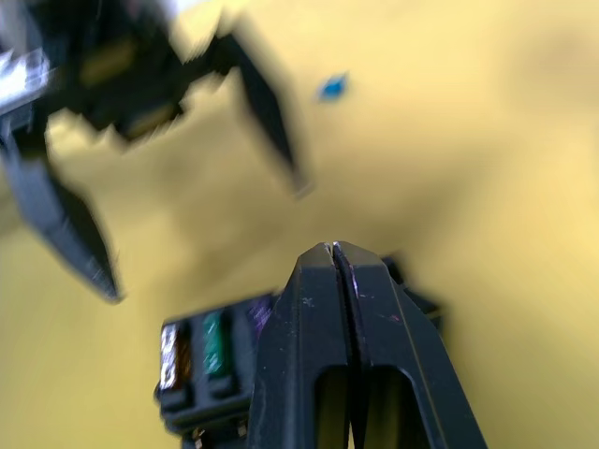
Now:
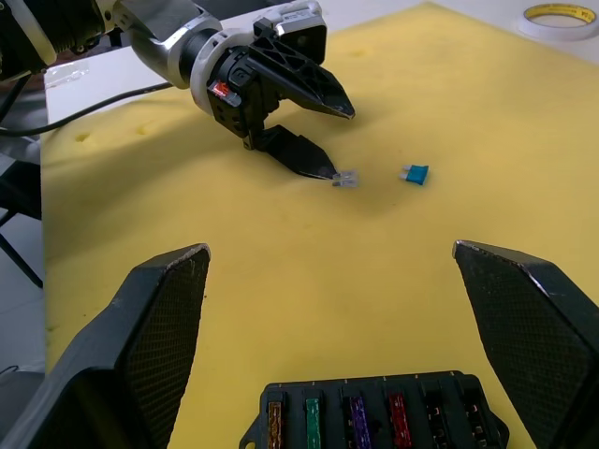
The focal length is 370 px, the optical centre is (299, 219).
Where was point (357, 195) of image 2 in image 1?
hidden
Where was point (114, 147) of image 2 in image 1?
hidden
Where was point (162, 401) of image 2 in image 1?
on the gripper
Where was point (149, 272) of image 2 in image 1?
on the gripper
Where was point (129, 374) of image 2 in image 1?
on the gripper
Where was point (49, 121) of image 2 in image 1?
out of view
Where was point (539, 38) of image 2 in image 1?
out of view
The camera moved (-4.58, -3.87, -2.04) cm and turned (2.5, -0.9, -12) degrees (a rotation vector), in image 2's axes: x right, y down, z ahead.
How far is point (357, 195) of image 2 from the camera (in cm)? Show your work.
Same point in image 1: hidden, so can't triangulate
Depth ≈ 26.0 cm
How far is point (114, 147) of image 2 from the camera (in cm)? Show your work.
Same point in image 1: hidden, so can't triangulate
Depth ≈ 33.2 cm
